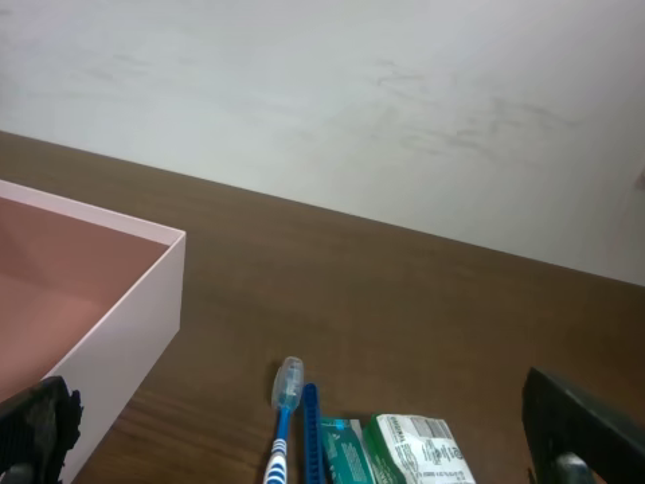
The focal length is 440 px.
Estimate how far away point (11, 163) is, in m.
0.585
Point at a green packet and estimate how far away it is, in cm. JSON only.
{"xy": [340, 430], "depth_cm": 29.3}
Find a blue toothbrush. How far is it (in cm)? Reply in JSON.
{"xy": [289, 377], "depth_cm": 31.1}
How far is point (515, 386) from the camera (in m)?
0.375
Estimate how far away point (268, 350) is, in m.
0.362
